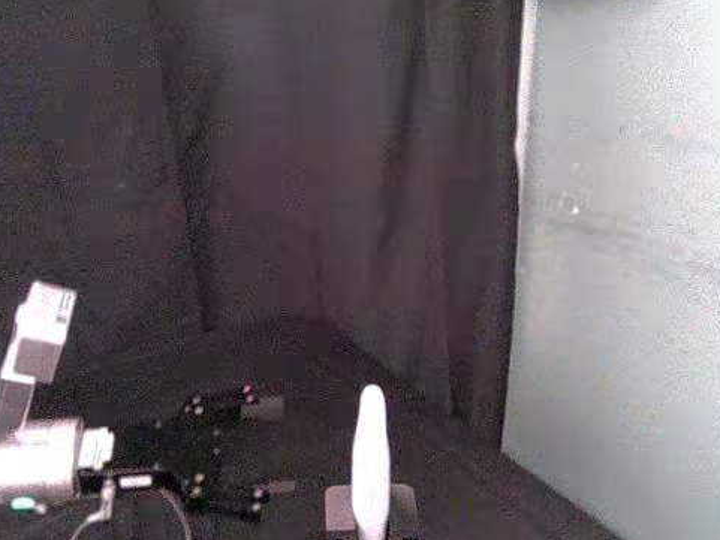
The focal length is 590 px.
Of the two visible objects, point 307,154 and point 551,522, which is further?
point 307,154

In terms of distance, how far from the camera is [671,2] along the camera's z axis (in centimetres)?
67.9

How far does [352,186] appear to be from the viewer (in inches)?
34.88

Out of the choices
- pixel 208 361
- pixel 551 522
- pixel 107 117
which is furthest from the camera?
pixel 208 361

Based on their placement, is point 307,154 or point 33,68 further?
point 307,154

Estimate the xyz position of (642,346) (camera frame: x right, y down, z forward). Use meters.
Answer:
(0.369, 0.100, 0.787)

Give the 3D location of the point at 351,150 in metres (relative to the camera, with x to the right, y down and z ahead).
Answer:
(-0.014, -0.175, 0.867)

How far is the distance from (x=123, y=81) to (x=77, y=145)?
3.92 inches

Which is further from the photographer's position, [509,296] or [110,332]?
[509,296]

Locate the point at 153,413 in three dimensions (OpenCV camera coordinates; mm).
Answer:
(-246, 171, 684)

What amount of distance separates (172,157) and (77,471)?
1.605 ft

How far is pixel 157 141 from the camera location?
0.76 meters

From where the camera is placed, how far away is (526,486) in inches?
21.78

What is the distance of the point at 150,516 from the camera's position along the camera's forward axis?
20.09 inches

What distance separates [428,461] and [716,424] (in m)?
0.38

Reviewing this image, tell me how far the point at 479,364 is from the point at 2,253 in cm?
71.6

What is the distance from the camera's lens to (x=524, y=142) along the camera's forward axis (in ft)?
2.91

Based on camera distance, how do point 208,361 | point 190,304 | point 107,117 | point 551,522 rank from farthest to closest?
point 190,304 → point 208,361 → point 107,117 → point 551,522

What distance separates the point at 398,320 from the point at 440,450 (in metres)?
0.39

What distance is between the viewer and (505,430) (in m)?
1.04

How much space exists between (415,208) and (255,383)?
36.6cm

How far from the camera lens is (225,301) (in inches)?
35.12

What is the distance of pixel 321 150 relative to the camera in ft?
2.81
